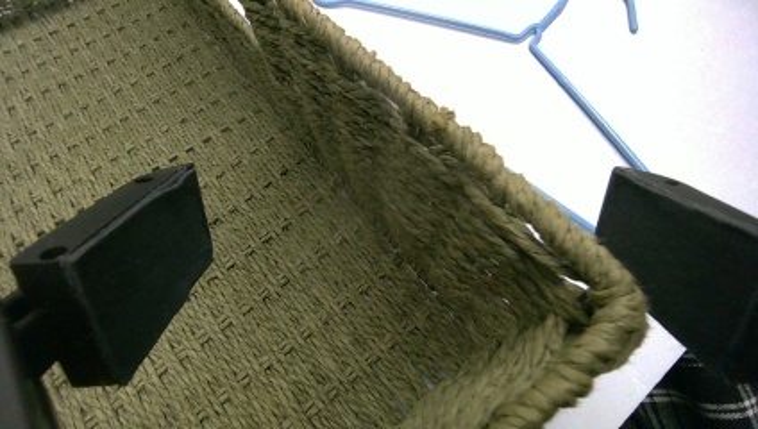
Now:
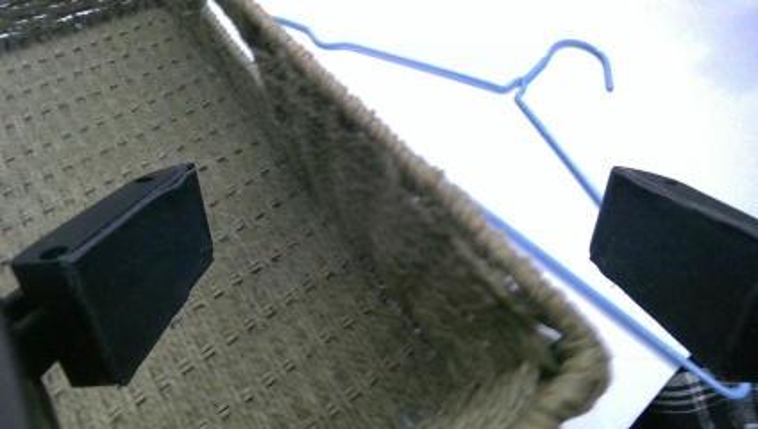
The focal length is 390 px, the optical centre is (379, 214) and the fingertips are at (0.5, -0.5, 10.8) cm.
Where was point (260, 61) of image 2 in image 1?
[251, 14]
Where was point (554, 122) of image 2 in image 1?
[573, 68]
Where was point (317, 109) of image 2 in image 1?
[315, 61]
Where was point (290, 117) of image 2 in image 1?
[289, 75]
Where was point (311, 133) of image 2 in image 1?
[312, 89]
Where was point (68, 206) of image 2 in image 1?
[76, 185]
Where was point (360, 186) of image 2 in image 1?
[366, 142]
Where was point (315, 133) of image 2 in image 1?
[315, 88]
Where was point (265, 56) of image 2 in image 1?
[256, 7]
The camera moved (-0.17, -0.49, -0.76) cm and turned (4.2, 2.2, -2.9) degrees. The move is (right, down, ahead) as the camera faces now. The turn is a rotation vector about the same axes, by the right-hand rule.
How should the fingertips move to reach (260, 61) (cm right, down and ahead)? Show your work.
Same point in image 1: (251, 14)
Lens distortion: small
With the camera's turn undone = (251, 14) rotated by (-4.2, -2.2, 2.9) degrees = (248, 40)
Shift in y = 40 − 61 = -21 px
Pixels from centre = 40 − 214 = -174 px
Depth = (focal length × move down − pixels from centre × move ahead) ÷ shift = (390 × (-0.49) − (-174) × (-0.76)) ÷ (-21) = (-191.1 − 132.24) ÷ (-21) = -323.34 ÷ (-21) = 15.4 cm
Right of the camera = (x − centre x) × depth ÷ focal length = (260 − 379) × 15.4 ÷ 390 = -4.7 cm
Down from the camera = (y − centre y) × depth ÷ focal length = (61 − 214) × 15.4 ÷ 390 = -6.0 cm
Offset = (right, down, depth) − fingertips = (-4.7, -6.0, 15.4) − (0.5, -0.5, 10.8) = (-5.2, -5.5, 4.6) cm
Would the fingertips close on that exact spot? no
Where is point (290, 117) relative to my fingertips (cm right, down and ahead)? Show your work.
Same point in image 1: (289, 75)
Lens distortion: small
With the camera's turn undone = (289, 75) rotated by (-4.2, -2.2, 2.9) degrees = (282, 101)
Shift in y = 101 − 117 = -16 px
Pixels from centre = 101 − 214 = -113 px
Depth = (focal length × move down − pixels from centre × move ahead) ÷ shift = (390 × (-0.49) − (-113) × (-0.76)) ÷ (-16) = (-191.1 − 85.88) ÷ (-16) = -276.98 ÷ (-16) = 17.3 cm
Right of the camera = (x − centre x) × depth ÷ focal length = (290 − 379) × 17.3 ÷ 390 = -3.9 cm
Down from the camera = (y − centre y) × depth ÷ focal length = (117 − 214) × 17.3 ÷ 390 = -4.3 cm
Offset = (right, down, depth) − fingertips = (-3.9, -4.3, 17.3) − (0.5, -0.5, 10.8) = (-4.4, -3.8, 6.5) cm
Would the fingertips close on that exact spot? no
